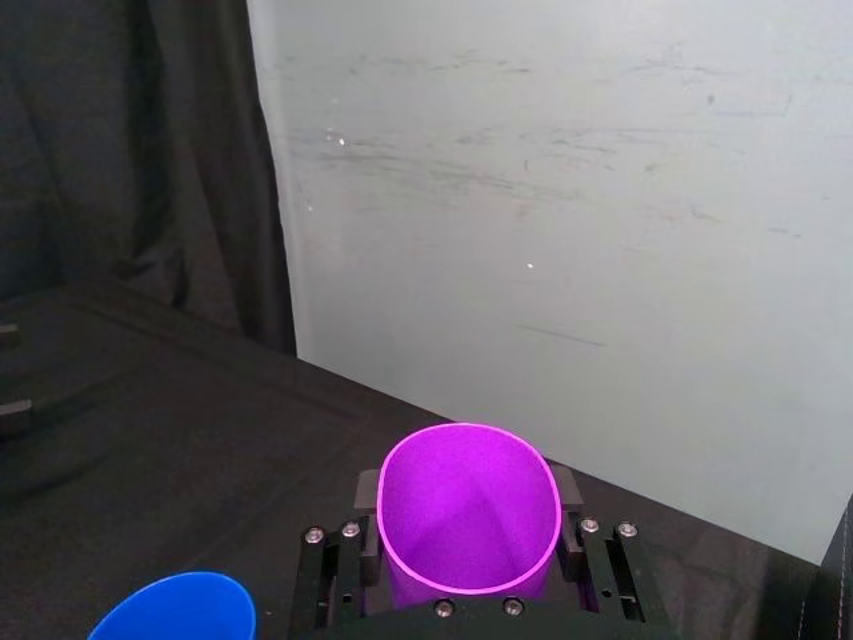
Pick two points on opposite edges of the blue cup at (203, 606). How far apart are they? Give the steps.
Physical size ≈ 5.5 cm
Endpoints: (117, 606), (252, 606)
Size in the image = 252 - 117 = 135 px
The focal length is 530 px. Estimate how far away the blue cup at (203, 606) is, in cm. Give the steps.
Distance from the camera = focal length · physical size / size in the image = 530 · 5.5 / 135 = 21.6 cm
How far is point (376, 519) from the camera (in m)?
0.160
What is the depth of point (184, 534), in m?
0.348
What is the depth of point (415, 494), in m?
0.185
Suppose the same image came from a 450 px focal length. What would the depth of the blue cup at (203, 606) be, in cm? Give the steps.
Distance from the camera = focal length · physical size / size in the image = 450 · 5.5 / 135 = 18.3 cm
